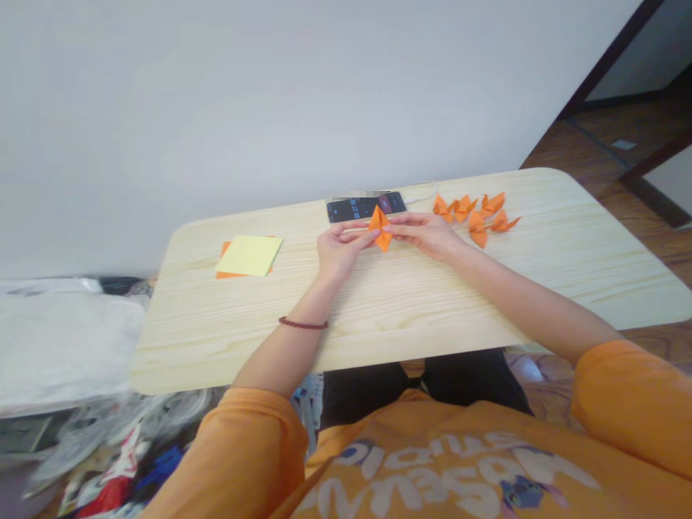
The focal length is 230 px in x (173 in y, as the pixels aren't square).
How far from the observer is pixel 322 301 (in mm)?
296

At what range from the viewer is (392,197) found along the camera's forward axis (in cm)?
43.0

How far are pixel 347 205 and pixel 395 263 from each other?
0.604ft

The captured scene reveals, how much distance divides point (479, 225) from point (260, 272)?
1.239ft

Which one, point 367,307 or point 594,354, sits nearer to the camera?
point 594,354

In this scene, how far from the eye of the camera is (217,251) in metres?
0.450

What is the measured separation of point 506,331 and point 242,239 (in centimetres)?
47.2

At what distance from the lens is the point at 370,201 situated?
43.7cm

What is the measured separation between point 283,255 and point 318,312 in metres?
0.173

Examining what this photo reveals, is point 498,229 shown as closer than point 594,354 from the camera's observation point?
No

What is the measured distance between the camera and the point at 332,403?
0.416 meters

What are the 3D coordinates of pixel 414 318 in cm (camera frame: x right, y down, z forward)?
(9.7, 11.0, 31.4)

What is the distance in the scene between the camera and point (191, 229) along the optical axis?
19.14 inches

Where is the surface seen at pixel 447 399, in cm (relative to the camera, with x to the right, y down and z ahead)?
(18.1, 33.1, 38.8)

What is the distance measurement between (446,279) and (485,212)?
0.584 feet

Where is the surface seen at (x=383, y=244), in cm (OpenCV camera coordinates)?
(5.5, -3.0, 32.7)

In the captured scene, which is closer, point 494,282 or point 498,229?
point 494,282

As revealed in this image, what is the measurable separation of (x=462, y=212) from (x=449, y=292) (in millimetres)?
195

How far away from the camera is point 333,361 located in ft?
0.993

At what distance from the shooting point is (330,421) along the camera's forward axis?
0.402 meters

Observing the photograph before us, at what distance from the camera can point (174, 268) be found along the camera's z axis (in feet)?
1.464
